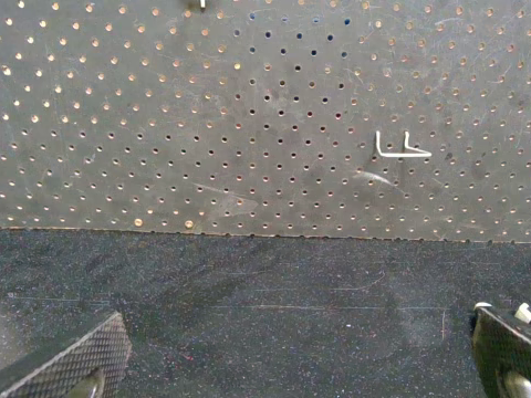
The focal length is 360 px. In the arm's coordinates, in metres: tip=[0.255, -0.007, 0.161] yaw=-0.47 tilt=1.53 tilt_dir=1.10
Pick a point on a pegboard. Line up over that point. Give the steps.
Pegboard: at (162, 115)
Going straight down, the gripper lands: below the picture
Gap right in the picture: about -0.133 m
Gap up in the picture: about 0.246 m
Picture right, in the arm's axes = (cos(yaw), sin(yaw)) = (cos(-0.47), sin(-0.47)) = (0.892, -0.453)
Picture up, in the arm's axes = (-sin(yaw), cos(yaw)) = (0.453, 0.892)
Move = gap right * picture right + gap up * picture up = -0.133 * (0.892, -0.453) + 0.246 * (0.453, 0.892) = (-0.007, 0.280) m
Goal = tip + move = (0.255, -0.007) + (-0.007, 0.280) = (0.248, 0.273) m
Length of the move = sqrt((-0.007)^2 + 0.280^2) = 0.280 m
Lined up to begin with (within 0.02 m)? 0.280 >= 0.02, so no
